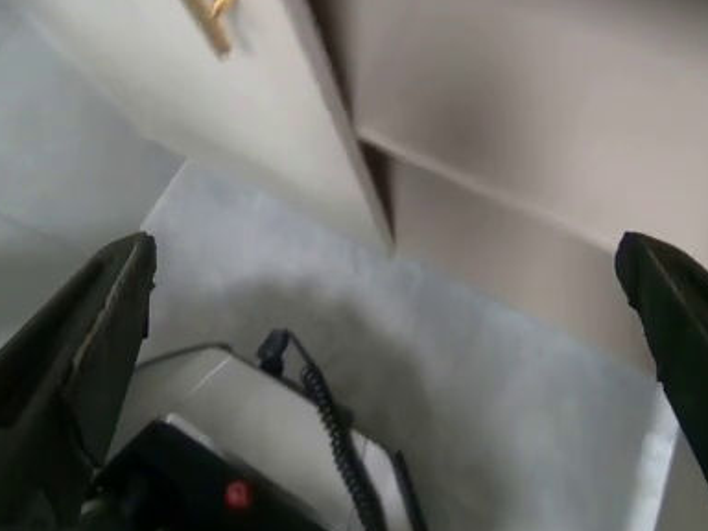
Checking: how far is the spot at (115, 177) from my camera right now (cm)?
Estimated at 89.1 centimeters.

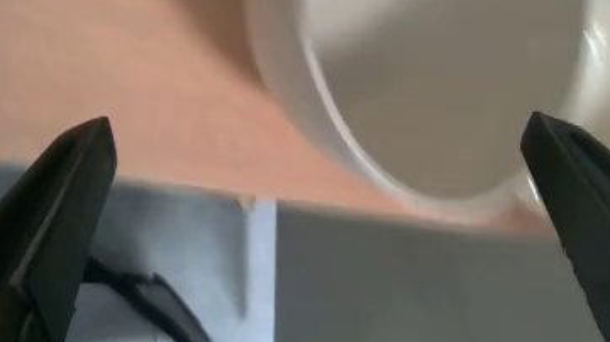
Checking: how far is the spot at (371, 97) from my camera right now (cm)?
Estimated at 21.4 centimeters.

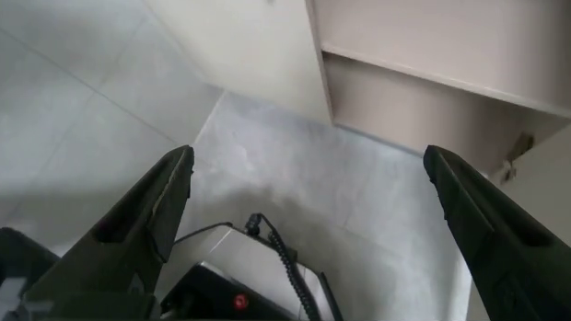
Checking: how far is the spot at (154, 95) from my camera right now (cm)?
Estimated at 79.2 centimeters.

